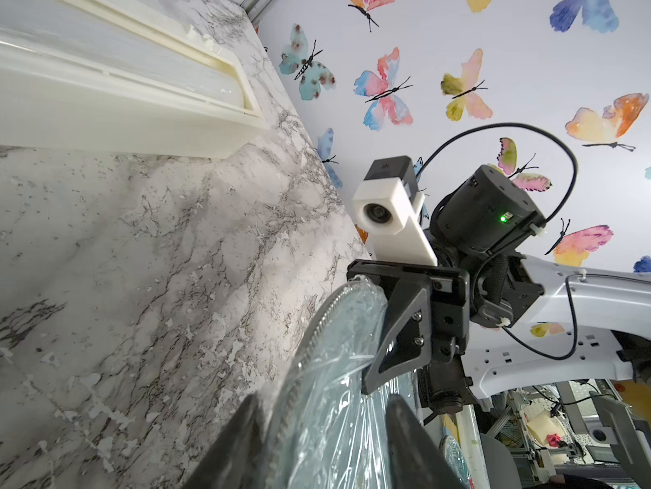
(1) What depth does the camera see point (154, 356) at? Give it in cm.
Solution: Around 21.3 cm.
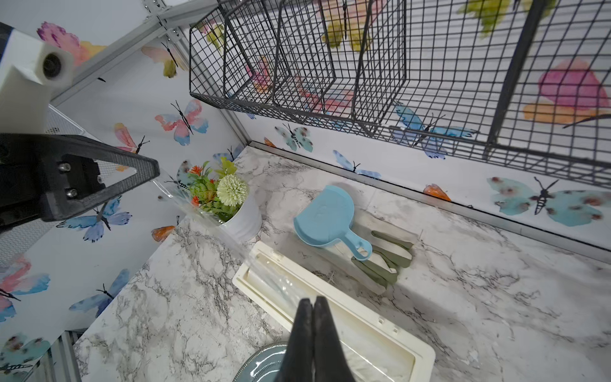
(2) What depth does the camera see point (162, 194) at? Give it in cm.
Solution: Around 68.6 cm.
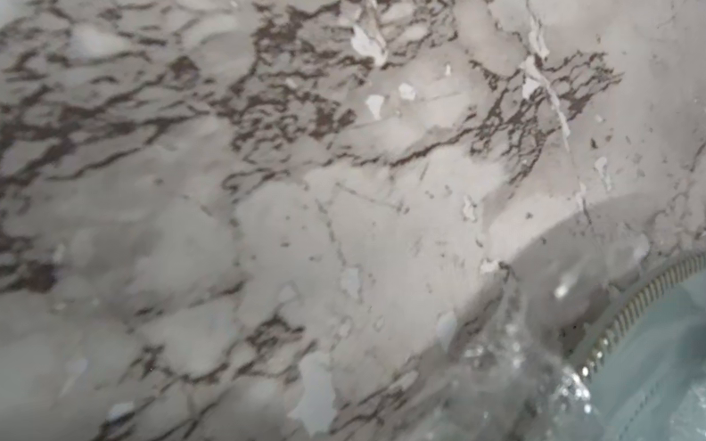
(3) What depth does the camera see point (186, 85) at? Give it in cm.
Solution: Around 10.8 cm.
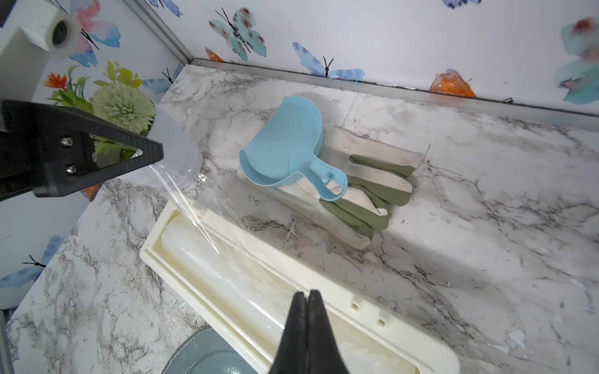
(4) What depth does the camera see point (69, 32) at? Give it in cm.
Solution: Around 15.5 cm.
